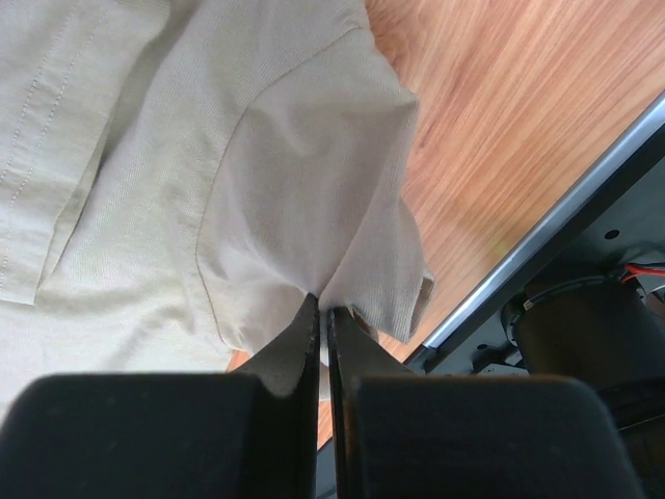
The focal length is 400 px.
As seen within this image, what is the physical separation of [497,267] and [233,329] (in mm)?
148

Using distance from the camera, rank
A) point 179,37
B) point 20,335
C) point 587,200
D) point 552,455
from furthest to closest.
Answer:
point 20,335 → point 587,200 → point 179,37 → point 552,455

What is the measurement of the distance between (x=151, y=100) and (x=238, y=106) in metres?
0.031

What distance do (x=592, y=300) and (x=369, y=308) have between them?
11.7 cm

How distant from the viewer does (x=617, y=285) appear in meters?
0.188

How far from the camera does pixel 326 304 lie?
13.2cm

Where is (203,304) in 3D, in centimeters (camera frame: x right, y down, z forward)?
(-6.8, 3.1, 21.9)

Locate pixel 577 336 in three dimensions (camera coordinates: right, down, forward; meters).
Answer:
(0.111, 0.040, 0.178)

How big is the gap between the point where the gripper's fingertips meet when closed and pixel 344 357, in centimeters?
6.2

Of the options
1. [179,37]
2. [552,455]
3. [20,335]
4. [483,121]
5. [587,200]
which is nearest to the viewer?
[552,455]

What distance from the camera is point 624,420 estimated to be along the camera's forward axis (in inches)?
5.63

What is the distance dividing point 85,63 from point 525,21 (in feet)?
0.475

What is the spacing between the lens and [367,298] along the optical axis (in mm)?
138

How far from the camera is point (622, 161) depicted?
167 mm

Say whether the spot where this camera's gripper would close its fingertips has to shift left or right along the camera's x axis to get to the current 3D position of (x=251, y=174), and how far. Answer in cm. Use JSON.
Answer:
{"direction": "left", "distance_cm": 2.8}

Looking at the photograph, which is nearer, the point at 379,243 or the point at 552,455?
the point at 552,455

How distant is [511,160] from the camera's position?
165 mm

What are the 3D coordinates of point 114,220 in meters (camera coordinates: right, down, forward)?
(-0.096, -0.012, 0.181)

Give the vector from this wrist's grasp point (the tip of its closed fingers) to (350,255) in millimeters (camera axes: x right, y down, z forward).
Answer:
(9, -18, -9)

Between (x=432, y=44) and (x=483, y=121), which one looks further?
(x=483, y=121)

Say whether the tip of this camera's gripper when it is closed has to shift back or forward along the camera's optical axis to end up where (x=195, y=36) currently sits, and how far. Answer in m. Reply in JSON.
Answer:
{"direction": "back", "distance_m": 0.021}

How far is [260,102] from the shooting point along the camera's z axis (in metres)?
0.144

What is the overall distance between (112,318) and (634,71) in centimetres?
27.2

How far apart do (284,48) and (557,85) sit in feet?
0.320

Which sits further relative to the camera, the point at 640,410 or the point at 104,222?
the point at 104,222

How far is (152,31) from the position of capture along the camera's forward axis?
0.412 feet

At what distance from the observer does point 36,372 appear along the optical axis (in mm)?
274
